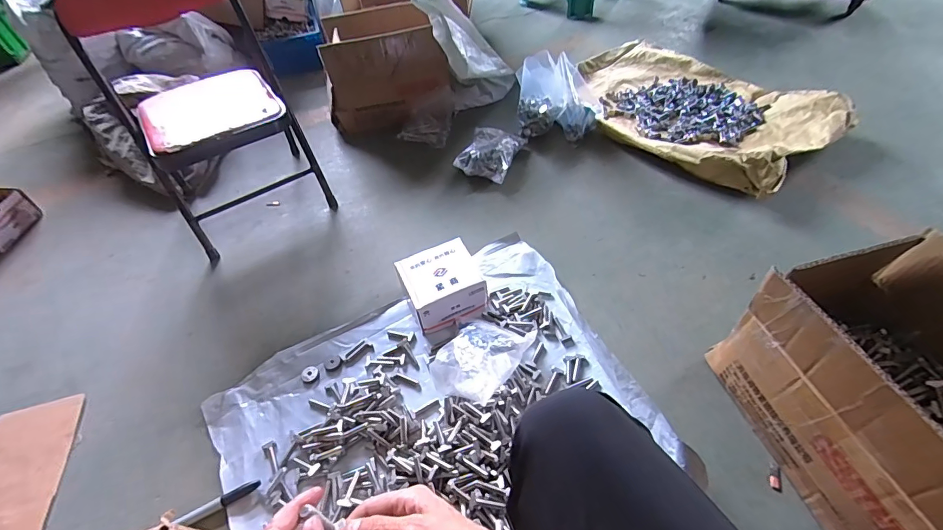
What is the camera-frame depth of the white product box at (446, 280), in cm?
85.5
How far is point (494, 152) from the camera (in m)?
1.127
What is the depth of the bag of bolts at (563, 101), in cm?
118.9
